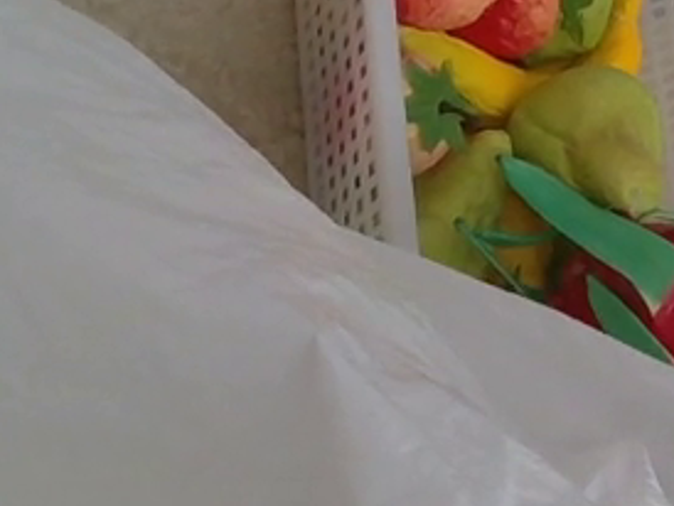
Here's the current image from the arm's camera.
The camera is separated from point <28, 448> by 26.4 cm.
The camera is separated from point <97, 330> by 26.7 cm.
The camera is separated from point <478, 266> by 42.1 cm.
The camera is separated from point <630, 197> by 39.8 cm.
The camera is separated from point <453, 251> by 41.2 cm.
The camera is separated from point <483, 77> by 43.8 cm.
